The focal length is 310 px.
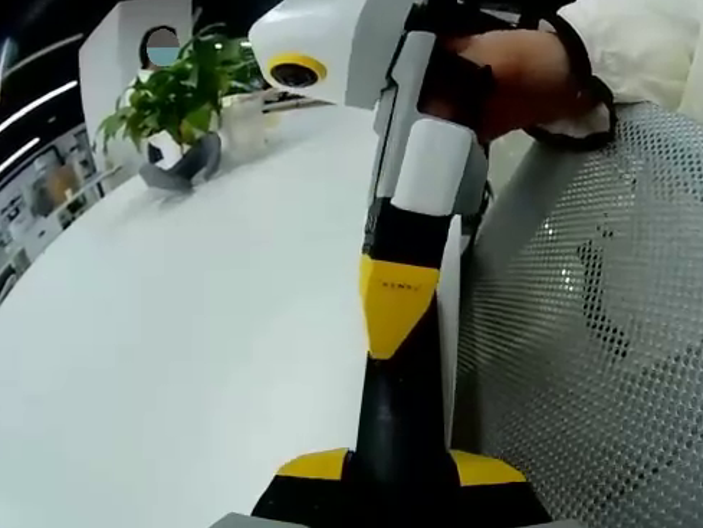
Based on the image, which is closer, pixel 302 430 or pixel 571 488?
pixel 571 488

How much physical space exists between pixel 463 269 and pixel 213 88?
0.579 metres

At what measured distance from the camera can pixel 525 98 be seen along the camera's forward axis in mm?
102

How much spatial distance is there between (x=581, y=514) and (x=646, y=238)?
0.415 ft

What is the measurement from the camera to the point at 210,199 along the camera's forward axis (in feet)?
1.421

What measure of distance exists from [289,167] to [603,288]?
0.478 metres

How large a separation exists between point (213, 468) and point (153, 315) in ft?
0.532

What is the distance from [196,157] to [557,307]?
643 mm

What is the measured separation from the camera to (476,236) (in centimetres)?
21.6

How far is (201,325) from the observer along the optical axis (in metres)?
0.210

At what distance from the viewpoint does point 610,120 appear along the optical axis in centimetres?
11.1

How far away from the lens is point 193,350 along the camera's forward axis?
19.2cm

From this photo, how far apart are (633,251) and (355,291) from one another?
0.578ft

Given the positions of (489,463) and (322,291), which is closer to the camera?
(489,463)

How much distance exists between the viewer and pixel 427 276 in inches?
4.01

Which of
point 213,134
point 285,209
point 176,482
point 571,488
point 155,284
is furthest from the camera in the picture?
point 213,134

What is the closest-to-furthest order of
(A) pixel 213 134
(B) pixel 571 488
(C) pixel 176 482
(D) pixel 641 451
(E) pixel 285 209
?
1. (D) pixel 641 451
2. (B) pixel 571 488
3. (C) pixel 176 482
4. (E) pixel 285 209
5. (A) pixel 213 134

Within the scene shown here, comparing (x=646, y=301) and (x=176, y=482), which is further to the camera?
(x=176, y=482)

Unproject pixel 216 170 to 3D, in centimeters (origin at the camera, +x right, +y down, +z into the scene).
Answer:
(-28.1, -19.3, 56.0)

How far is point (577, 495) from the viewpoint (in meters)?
0.072

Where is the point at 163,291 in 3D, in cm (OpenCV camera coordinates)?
(-18.7, 2.1, 25.7)

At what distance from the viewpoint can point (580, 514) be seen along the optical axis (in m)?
0.064

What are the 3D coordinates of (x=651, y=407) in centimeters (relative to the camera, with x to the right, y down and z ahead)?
(10.8, 5.0, 6.0)
